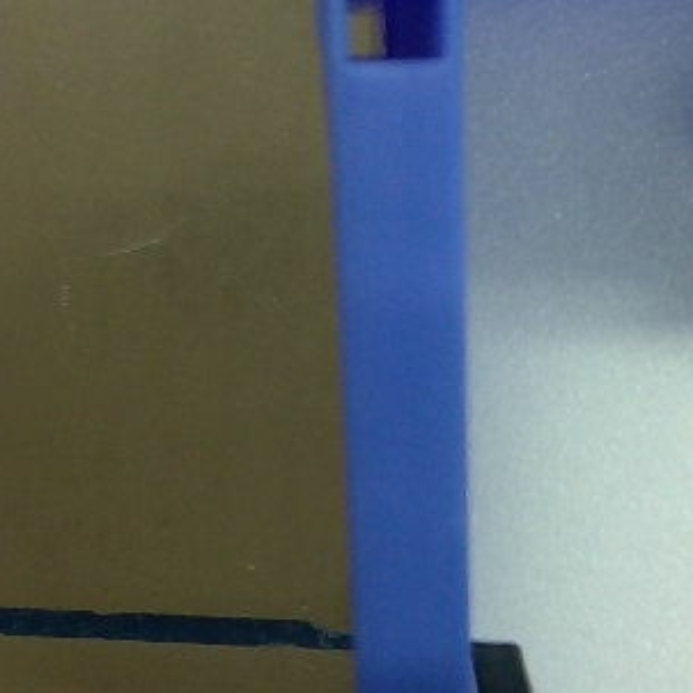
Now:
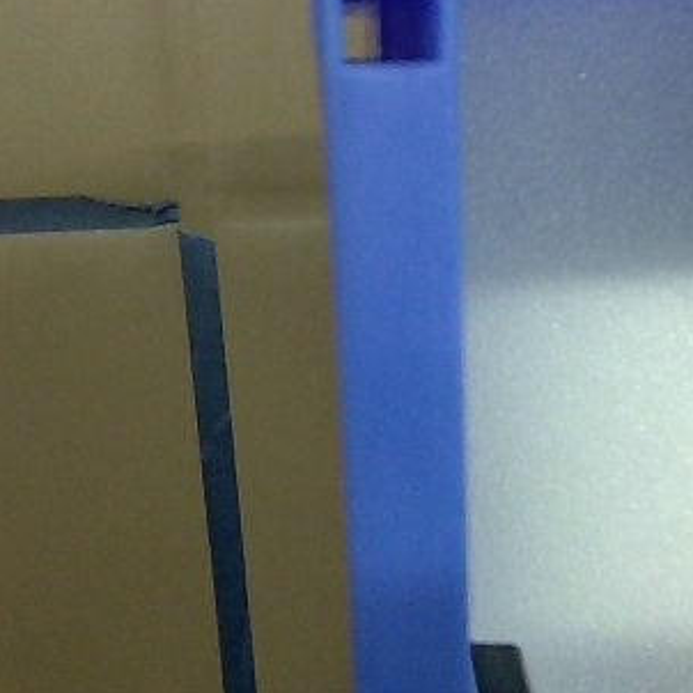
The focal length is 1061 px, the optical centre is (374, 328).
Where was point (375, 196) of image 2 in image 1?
moved
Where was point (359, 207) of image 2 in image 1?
moved
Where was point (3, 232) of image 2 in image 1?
out of view
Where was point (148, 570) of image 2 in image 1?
out of view
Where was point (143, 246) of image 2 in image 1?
out of view
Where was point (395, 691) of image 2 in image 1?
on the gripper
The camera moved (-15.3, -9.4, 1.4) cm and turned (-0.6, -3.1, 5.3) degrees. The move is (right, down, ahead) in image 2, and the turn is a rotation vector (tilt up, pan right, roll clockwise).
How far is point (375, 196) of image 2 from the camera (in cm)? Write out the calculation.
Match in image 1: it moved, so can't triangulate
Estimated depth ≈ 8.6 cm
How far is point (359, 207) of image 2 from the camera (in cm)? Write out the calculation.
Match in image 1: it moved, so can't triangulate
Estimated depth ≈ 8.6 cm
